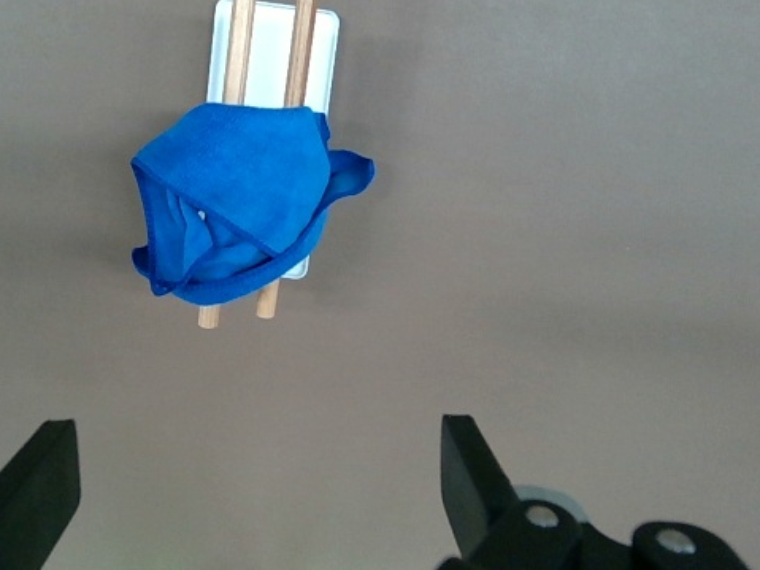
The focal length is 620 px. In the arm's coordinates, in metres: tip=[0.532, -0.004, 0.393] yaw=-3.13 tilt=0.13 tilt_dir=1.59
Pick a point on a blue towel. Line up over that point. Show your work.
Blue towel: at (238, 184)
Spot straight below the gripper: (286, 200)
Gap right in the picture ≈ -0.032 m
Gap up in the picture ≈ 0.015 m
Picture right, in the arm's axes = (cos(yaw), sin(yaw)) = (cos(-3.13), sin(-3.13)) = (-1.000, -0.012)
Picture up, in the arm's axes = (-sin(yaw), cos(yaw)) = (0.012, -1.000)
Move = gap right × picture right + gap up × picture up = -0.032 × (-1.000, -0.012) + 0.015 × (0.012, -1.000) = (0.032, -0.015) m
Goal = tip + move = (0.532, -0.004) + (0.032, -0.015) = (0.564, -0.019) m
Distance to move = √(0.032² + (-0.015)²) = 0.035 m
Lined up before the move (within 0.02 m)? 0.035 ≥ 0.02, so no
